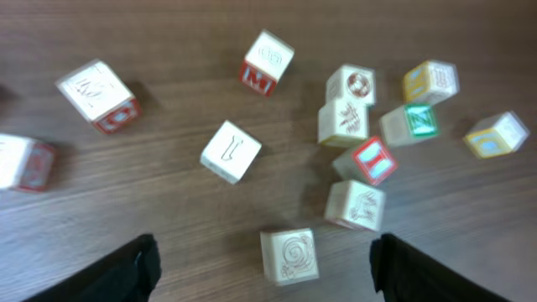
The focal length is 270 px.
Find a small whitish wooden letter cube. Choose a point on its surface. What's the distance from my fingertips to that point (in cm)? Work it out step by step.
Where the fingertips would meet: at (266, 248), depth ≈ 9.5 cm
Small whitish wooden letter cube: at (288, 247), depth ≈ 18.2 cm
Forward = object depth - fingertip depth = 18.2 - 9.5 = 8.7 cm
Right of the fingertips ≈ 1.3 cm
Down from the fingertips ≈ 3.0 cm
Distance = sqrt(forward^2 + right^2 + down^2) = sqrt(8.7^2 + 1.3^2 + 3.0^2) = 9.3 cm
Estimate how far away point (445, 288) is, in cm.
6.0
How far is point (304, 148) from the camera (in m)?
0.237
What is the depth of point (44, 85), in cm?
19.6
